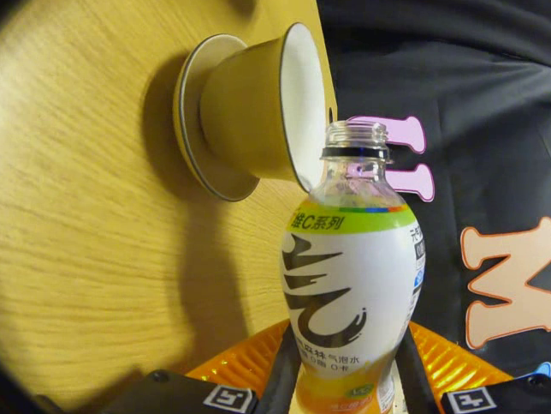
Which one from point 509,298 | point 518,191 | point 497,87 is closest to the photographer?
point 509,298

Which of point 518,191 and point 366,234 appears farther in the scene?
point 518,191

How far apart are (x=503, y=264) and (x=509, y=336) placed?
0.228 metres

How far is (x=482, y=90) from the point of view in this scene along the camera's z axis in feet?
2.156

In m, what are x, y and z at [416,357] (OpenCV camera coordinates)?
(0.051, 0.070, 0.084)

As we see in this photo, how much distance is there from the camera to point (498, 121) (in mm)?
629

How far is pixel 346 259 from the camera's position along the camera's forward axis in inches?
3.50

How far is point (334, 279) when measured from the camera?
0.293 feet

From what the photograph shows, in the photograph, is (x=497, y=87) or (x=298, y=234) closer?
(x=298, y=234)

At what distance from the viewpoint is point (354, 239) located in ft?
0.293

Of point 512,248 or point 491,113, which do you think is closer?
point 512,248

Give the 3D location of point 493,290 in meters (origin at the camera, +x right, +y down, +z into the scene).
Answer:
(0.506, 0.240, 0.474)

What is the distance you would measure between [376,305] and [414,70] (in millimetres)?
923

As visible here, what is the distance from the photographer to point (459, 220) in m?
0.579

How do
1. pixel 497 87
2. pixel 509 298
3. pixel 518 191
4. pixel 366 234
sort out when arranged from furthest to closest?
pixel 497 87 > pixel 518 191 > pixel 509 298 > pixel 366 234

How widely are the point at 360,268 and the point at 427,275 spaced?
0.609 metres

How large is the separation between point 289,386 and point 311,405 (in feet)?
0.193

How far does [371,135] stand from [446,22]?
0.928 meters

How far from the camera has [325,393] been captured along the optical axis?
0.346 ft

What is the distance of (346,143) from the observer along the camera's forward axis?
0.325ft

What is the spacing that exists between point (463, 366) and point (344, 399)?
65 millimetres

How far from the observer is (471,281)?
50.9 cm

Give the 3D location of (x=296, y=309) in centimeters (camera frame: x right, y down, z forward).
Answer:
(0.6, 4.4, 9.8)
